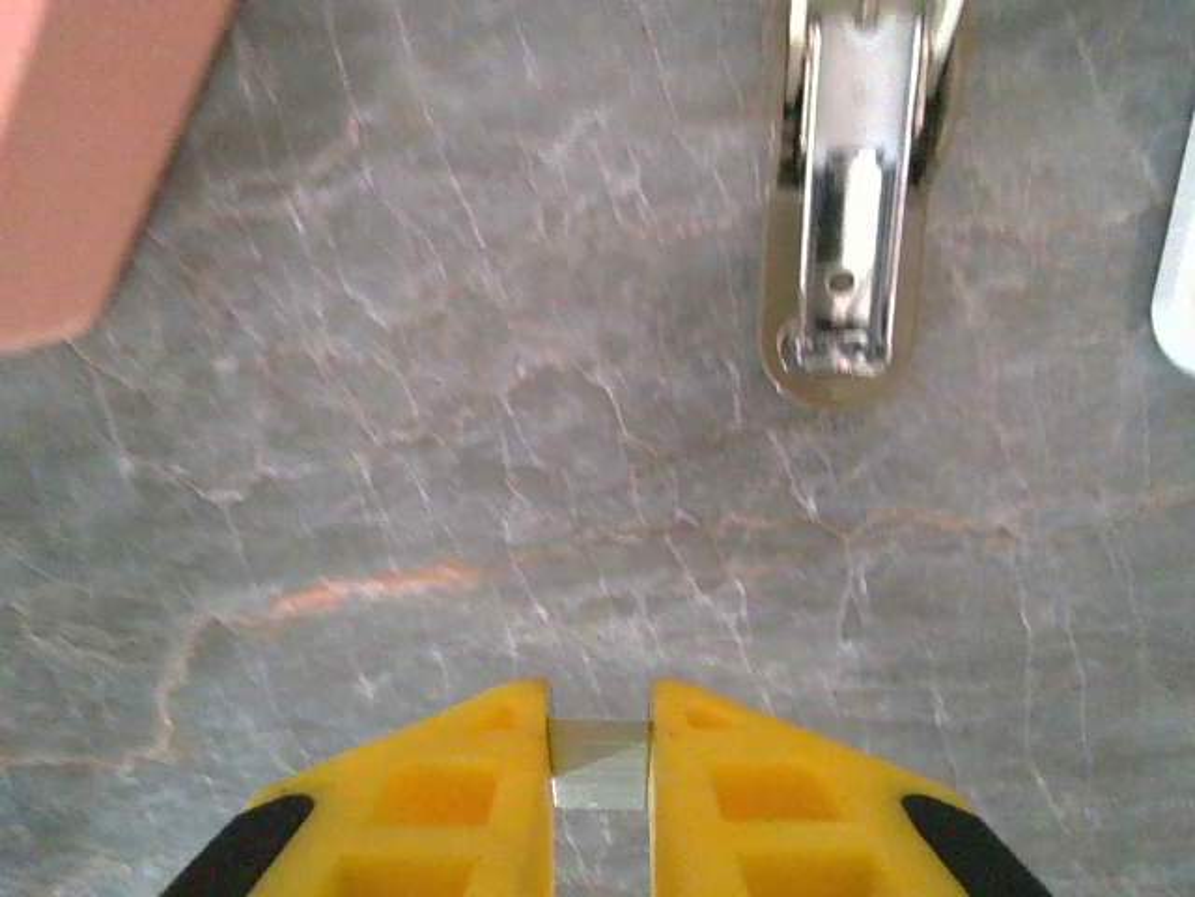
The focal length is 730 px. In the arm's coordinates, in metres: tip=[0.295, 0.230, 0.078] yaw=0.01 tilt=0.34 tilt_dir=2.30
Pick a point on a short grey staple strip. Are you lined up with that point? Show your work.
Short grey staple strip: at (600, 770)
Where the gripper would land: (607, 717)
Error right in the image ≈ 0.001 m
Error up in the image ≈ -0.004 m
Image right, in the arm's axes = (cos(yaw), sin(yaw)) = (cos(0.01), sin(0.01)) = (1.000, 0.010)
Image up, in the arm's axes = (-sin(yaw), cos(yaw)) = (-0.010, 1.000)
Move = error right × image right + error up × image up = 0.001 × (1.000, 0.010) + (-0.004) × (-0.010, 1.000) = (0.001, -0.004) m
New position = tip + move = (0.295, 0.230) + (0.001, -0.004) = (0.296, 0.226) m
Distance to move = √(0.001² + (-0.004)²) = 0.004 m
Lined up (within 0.02 m)? 0.004 < 0.02, so yes
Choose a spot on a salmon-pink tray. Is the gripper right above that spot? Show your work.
Salmon-pink tray: at (84, 167)
Where the gripper would land: (607, 717)
Error right in the image ≈ -0.104 m
Error up in the image ≈ 0.076 m
Image right, in the arm's axes = (cos(yaw), sin(yaw)) = (cos(0.01), sin(0.01)) = (1.000, 0.010)
Image up, in the arm's axes = (-sin(yaw), cos(yaw)) = (-0.010, 1.000)
Move = error right × image right + error up × image up = -0.104 × (1.000, 0.010) + 0.076 × (-0.010, 1.000) = (-0.105, 0.075) m
New position = tip + move = (0.295, 0.230) + (-0.105, 0.075) = (0.190, 0.305) m
Distance to move = √((-0.105)² + 0.075²) = 0.129 m
Lined up (within 0.02 m)? 0.129 ≥ 0.02, so no
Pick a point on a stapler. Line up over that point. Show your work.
Stapler: at (850, 206)
Where the gripper would land: (607, 717)
Error right in the image ≈ 0.030 m
Error up in the image ≈ 0.067 m
Image right, in the arm's axes = (cos(yaw), sin(yaw)) = (cos(0.01), sin(0.01)) = (1.000, 0.010)
Image up, in the arm's axes = (-sin(yaw), cos(yaw)) = (-0.010, 1.000)
Move = error right × image right + error up × image up = 0.030 × (1.000, 0.010) + 0.067 × (-0.010, 1.000) = (0.029, 0.067) m
New position = tip + move = (0.295, 0.230) + (0.029, 0.067) = (0.324, 0.297) m
Distance to move = √(0.029² + 0.067²) = 0.073 m
Lined up before the move (within 0.02 m)? 0.073 ≥ 0.02, so no
